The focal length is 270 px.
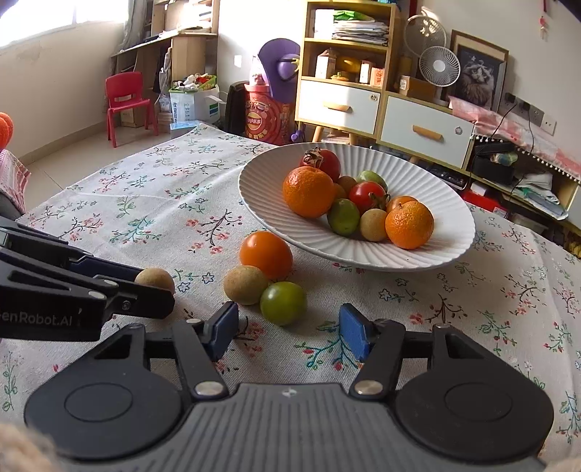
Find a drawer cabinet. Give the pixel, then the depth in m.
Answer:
(363, 105), 0.959 m

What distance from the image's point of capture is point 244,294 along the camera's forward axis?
156 mm

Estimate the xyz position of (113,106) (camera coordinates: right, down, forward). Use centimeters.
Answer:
(-124.2, -99.3, 143.1)

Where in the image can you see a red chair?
(125, 101)

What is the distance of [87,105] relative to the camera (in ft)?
5.213

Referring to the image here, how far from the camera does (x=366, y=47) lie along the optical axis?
0.827 metres

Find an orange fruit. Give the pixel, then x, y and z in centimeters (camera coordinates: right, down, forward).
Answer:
(266,253), at (-1.4, 0.5, 17.4)

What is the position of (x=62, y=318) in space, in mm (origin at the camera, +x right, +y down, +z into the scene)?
(-77, 24, 66)

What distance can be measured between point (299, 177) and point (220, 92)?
166.3 cm

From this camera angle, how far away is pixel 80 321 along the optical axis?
0.073 metres

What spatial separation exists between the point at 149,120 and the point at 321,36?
141.7 cm

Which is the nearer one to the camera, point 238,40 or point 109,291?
point 109,291

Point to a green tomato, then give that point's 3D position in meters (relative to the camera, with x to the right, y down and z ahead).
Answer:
[283, 301], at (-0.002, 0.030, 0.147)

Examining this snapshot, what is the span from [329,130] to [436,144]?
48.3 centimetres

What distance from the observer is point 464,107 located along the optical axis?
772mm

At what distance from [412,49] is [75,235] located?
1.312m

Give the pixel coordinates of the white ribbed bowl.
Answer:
[363,255]

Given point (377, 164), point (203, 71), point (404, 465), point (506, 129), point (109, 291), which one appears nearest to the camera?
point (404, 465)

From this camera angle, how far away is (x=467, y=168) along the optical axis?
86.5 centimetres

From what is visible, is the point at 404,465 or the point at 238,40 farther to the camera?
the point at 238,40

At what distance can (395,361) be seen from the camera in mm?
68

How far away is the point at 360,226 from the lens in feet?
0.690
